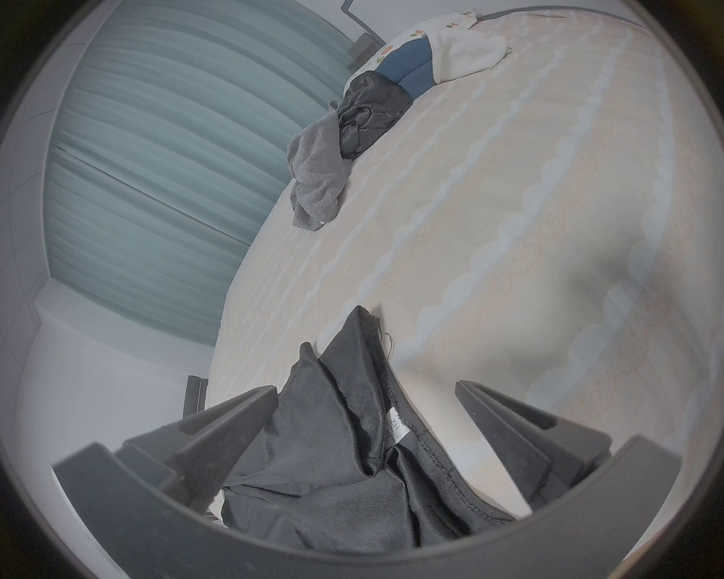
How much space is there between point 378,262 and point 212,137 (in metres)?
1.649

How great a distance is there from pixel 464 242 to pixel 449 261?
0.018m

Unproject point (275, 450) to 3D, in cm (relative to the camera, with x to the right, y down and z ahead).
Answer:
(-10.9, 20.2, 19.0)

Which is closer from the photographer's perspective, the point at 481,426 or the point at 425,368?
the point at 481,426

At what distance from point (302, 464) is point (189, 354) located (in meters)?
2.685

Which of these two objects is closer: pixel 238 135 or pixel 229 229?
pixel 238 135

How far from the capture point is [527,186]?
0.332 feet

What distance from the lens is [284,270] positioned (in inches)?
15.66

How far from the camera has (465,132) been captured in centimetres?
16.1

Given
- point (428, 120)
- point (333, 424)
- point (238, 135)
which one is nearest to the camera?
point (333, 424)

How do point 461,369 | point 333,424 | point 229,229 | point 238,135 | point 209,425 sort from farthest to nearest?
point 229,229 → point 238,135 → point 333,424 → point 461,369 → point 209,425

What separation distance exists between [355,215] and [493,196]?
17.6cm

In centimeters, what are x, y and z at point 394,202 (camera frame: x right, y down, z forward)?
(3.6, -9.6, 20.4)

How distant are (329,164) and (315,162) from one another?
0.030m

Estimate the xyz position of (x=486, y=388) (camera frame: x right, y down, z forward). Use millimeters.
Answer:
(54, 43, 71)

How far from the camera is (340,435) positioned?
132 mm

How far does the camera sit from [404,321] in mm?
144

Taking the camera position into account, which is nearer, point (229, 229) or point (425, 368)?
point (425, 368)

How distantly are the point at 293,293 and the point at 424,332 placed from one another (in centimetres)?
24.7

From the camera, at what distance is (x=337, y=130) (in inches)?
12.52

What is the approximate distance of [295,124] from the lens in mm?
1068

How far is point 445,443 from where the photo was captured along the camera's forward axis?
0.293 ft

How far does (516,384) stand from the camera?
77 mm
